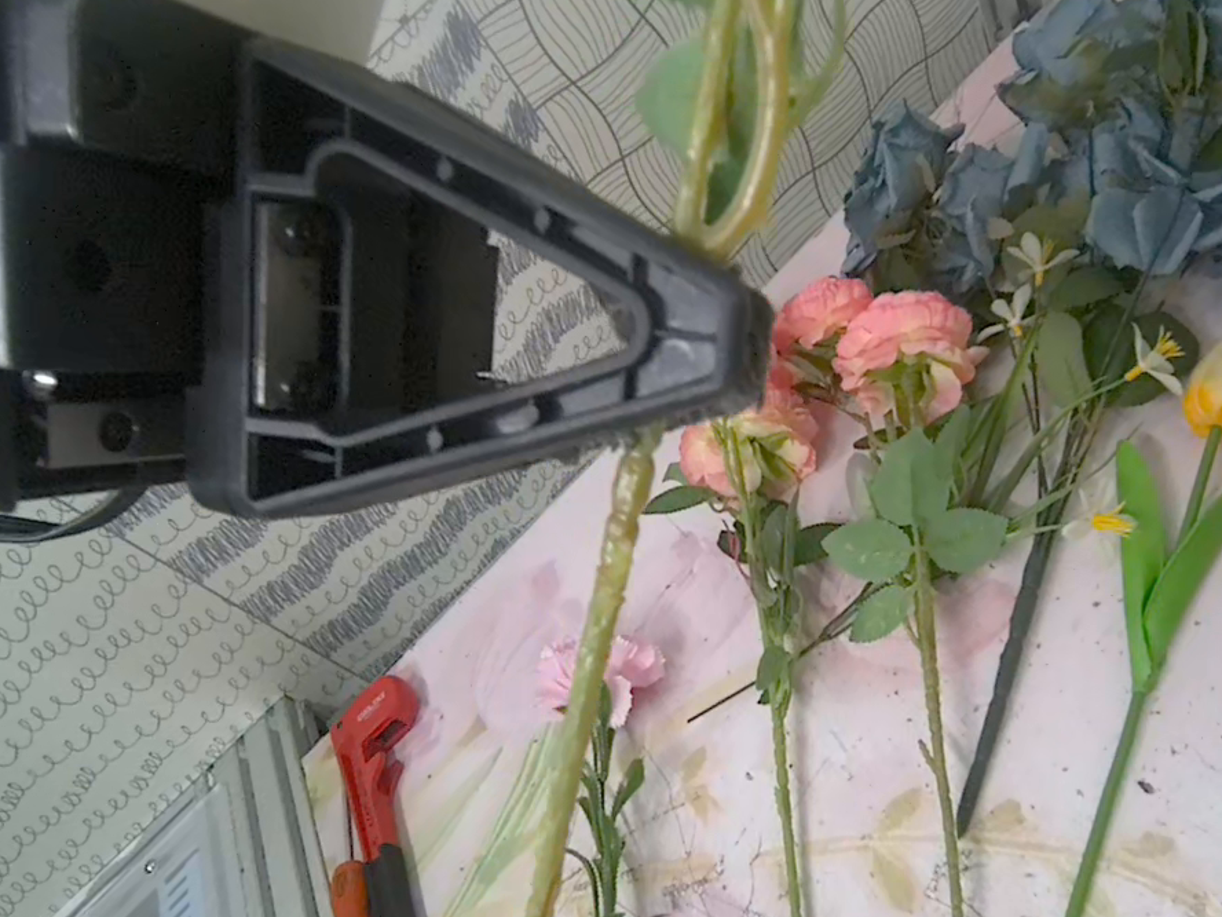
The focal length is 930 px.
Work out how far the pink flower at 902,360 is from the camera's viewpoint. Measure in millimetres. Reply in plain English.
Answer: The pink flower at 902,360 is at a depth of 475 mm.
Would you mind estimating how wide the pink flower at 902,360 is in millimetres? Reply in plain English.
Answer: The real width of the pink flower at 902,360 is roughly 70 mm.
